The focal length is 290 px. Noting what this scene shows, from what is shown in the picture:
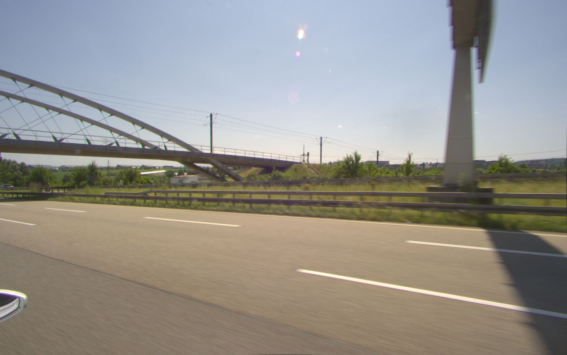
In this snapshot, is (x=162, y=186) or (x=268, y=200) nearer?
(x=268, y=200)

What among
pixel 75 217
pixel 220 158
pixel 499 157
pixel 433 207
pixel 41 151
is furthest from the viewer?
pixel 220 158

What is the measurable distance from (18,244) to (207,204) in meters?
11.5

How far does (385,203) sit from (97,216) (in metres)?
13.5

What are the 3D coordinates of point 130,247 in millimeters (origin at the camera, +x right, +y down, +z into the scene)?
(-3776, 1529, 7120)

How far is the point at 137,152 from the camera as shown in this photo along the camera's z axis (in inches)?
1565

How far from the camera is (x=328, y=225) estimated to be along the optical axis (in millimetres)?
11152

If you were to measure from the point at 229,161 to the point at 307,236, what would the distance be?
146ft

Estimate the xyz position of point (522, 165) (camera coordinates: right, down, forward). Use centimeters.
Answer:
(2534, -180, 3078)

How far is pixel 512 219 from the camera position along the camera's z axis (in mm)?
10754

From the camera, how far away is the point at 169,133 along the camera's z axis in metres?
43.2

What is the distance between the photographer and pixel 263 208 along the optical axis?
1640 cm

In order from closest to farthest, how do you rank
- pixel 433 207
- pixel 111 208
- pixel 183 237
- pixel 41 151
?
pixel 183 237 → pixel 433 207 → pixel 111 208 → pixel 41 151

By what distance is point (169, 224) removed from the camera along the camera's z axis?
37.5 ft

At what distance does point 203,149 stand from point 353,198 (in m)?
35.4

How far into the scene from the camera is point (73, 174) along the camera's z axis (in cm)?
7239

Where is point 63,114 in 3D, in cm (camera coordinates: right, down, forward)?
(-3204, -961, 4220)

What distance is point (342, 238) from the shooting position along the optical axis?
334 inches

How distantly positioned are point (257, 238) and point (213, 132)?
4827 centimetres

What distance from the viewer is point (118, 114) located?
38382mm

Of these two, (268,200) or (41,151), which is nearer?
(268,200)

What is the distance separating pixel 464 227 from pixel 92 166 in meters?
76.9

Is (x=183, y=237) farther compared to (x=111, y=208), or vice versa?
(x=111, y=208)
